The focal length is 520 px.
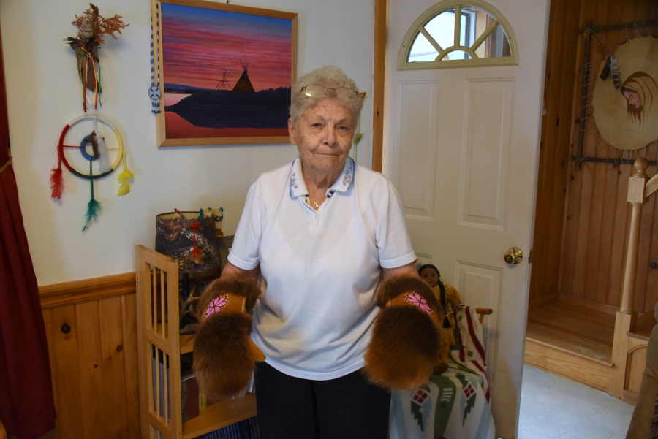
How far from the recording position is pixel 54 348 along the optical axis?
69.6 inches

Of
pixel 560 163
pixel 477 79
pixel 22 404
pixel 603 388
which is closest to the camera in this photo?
pixel 22 404

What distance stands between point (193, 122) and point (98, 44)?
42cm

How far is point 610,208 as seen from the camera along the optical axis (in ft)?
12.1

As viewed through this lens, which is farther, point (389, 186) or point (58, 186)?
point (58, 186)

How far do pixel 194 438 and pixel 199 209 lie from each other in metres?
0.85

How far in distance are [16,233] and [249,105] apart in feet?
3.22

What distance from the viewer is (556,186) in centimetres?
385

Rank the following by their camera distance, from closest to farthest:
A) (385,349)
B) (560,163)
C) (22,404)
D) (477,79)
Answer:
(385,349)
(22,404)
(477,79)
(560,163)

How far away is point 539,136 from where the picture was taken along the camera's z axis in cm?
208

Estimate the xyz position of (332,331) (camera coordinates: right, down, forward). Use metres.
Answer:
(0.01, 0.28, 1.31)

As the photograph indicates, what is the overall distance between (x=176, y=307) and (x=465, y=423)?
4.29ft

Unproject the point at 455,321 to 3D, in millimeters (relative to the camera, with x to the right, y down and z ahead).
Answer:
(557, 452, 2283)

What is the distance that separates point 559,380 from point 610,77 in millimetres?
2052

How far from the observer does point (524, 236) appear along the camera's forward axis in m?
2.14

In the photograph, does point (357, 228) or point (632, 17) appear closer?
point (357, 228)

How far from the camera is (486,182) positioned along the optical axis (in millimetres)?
2242

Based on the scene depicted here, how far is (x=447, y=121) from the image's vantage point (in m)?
2.32

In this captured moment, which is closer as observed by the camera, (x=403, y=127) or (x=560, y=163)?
(x=403, y=127)

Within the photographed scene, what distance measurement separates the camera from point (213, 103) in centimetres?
203

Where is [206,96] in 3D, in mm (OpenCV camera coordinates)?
(-477, -481, 2012)

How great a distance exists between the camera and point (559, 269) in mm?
4066

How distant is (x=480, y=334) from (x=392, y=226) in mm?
1132
